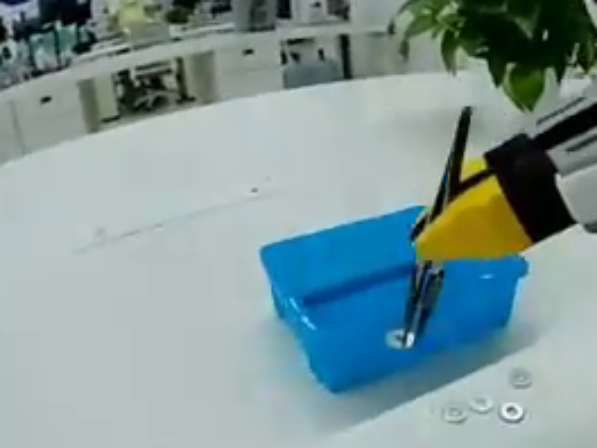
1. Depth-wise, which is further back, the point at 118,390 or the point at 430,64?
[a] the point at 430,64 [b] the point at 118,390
a
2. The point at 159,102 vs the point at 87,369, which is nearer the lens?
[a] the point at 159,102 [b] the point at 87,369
b
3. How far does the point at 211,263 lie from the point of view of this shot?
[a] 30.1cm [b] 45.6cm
b
